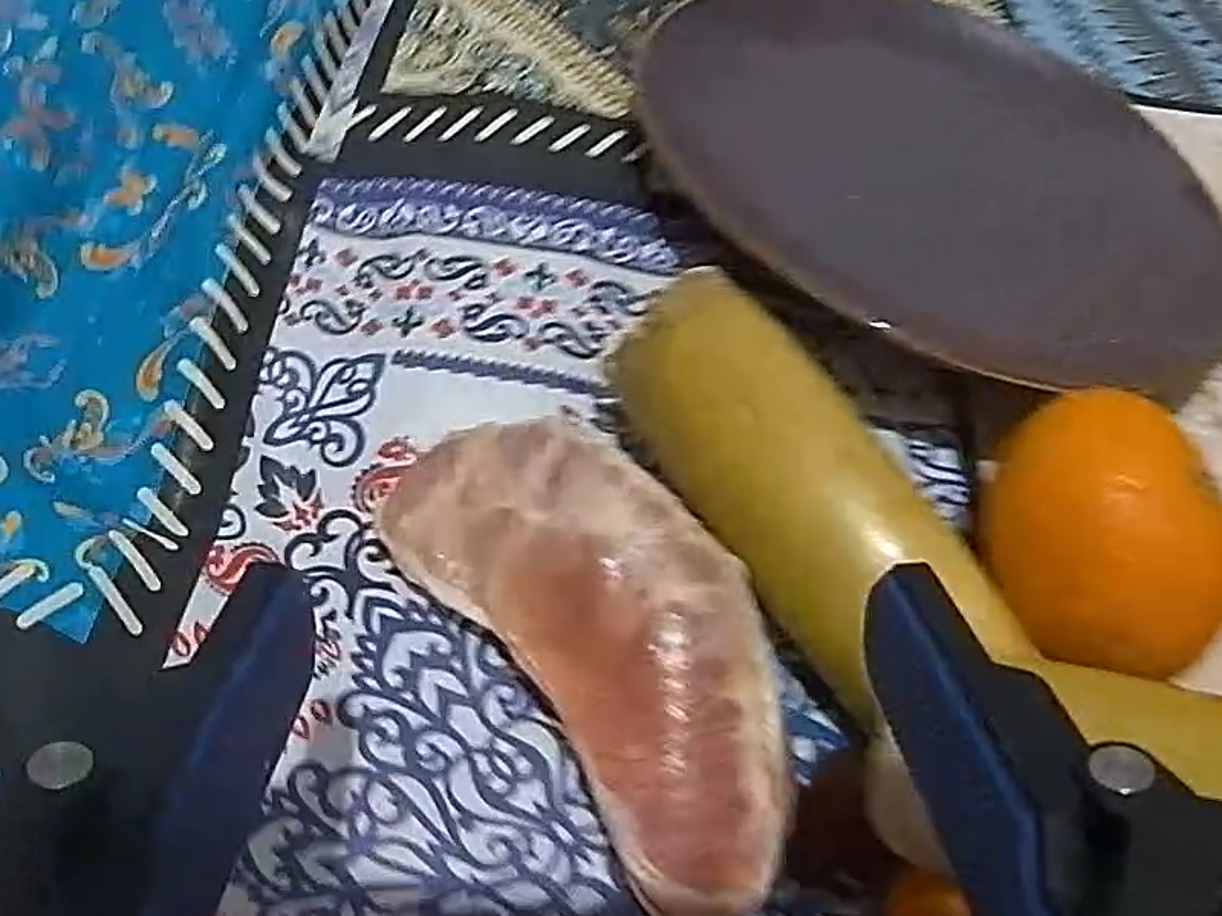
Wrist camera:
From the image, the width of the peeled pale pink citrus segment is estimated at 1.7 inches.
